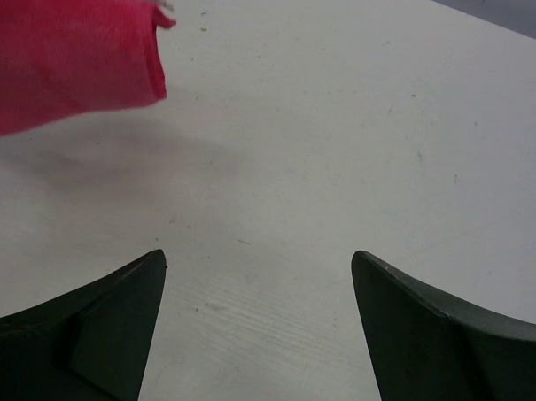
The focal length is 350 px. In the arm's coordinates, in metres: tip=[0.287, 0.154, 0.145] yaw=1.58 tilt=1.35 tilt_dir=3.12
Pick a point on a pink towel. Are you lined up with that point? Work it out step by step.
Pink towel: pixel (52, 59)
Spot straight below the gripper: (239, 318)
Offset right in the image ≈ -0.113 m
Offset up in the image ≈ 0.109 m
Image right, in the arm's axes = (cos(yaw), sin(yaw)) = (cos(1.58), sin(1.58)) = (-0.009, 1.000)
Image up, in the arm's axes = (-sin(yaw), cos(yaw)) = (-1.000, -0.009)
Move = offset right × image right + offset up × image up = -0.113 × (-0.009, 1.000) + 0.109 × (-1.000, -0.009) = (-0.108, -0.114) m
New position = tip + move = (0.287, 0.154) + (-0.108, -0.114) = (0.179, 0.040) m
Length of the move = √((-0.108)² + (-0.114)²) = 0.157 m
Lined up (within 0.02 m)? 0.157 ≥ 0.02, so no
